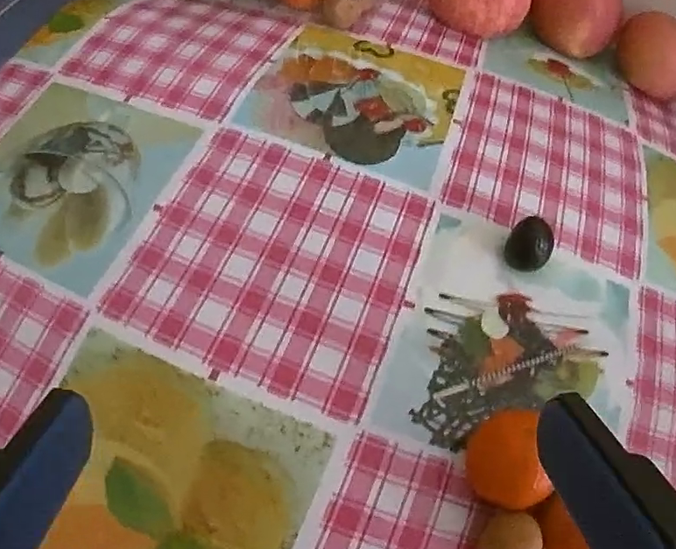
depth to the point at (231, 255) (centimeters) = 24
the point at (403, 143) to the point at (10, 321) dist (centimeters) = 22
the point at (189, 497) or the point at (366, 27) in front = point at (189, 497)
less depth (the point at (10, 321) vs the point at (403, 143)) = point at (10, 321)
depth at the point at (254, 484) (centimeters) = 19
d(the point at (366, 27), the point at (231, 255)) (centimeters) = 21
